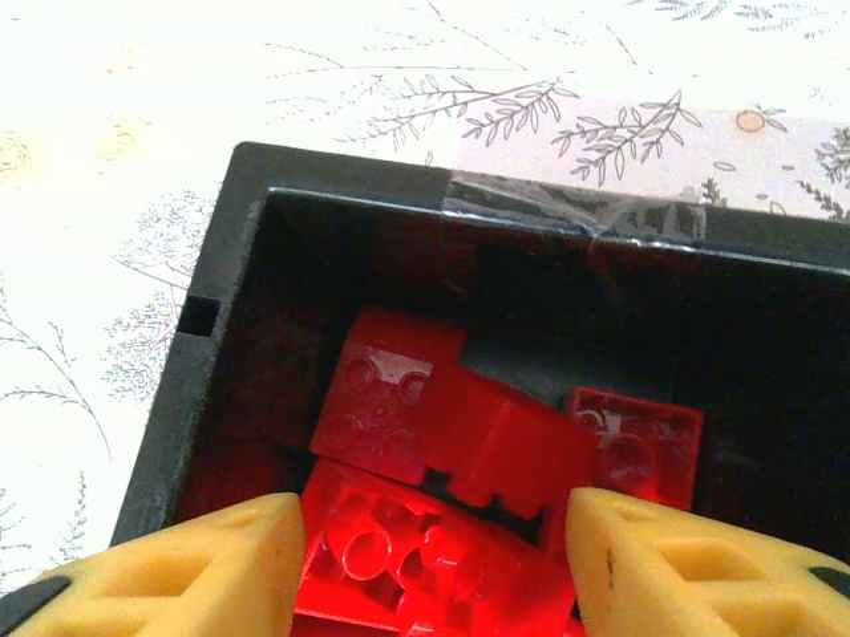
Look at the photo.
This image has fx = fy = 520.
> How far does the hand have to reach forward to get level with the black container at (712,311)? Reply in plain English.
Projected onto the approach axis, the distance from the fingertips to the black container at (712,311) comes to 2.6 centimeters.
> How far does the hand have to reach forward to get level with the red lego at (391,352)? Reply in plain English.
Projected onto the approach axis, the distance from the fingertips to the red lego at (391,352) comes to 5.3 centimeters.
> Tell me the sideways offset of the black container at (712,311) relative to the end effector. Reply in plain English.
The sideways correction needed to align the end effector with the black container at (712,311) is 5.7 centimeters right.
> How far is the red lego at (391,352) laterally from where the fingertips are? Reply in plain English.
I need to move sideways to line up with the red lego at (391,352), and the move is 1.1 centimeters left.
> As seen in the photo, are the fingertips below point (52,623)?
No.
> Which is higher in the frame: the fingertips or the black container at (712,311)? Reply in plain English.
In the frame, the black container at (712,311) appears higher than the fingertips.
